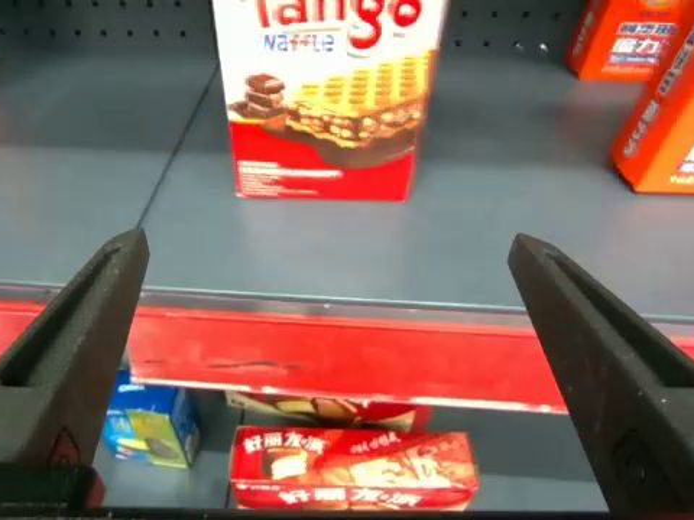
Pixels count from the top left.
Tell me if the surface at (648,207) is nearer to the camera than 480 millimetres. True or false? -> True.
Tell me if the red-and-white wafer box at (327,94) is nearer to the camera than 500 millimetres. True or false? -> True.
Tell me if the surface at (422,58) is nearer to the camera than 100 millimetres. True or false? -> False.
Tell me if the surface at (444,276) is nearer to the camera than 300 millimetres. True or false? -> True.
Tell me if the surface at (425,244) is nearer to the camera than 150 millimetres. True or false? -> False.
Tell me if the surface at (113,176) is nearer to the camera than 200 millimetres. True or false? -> False.
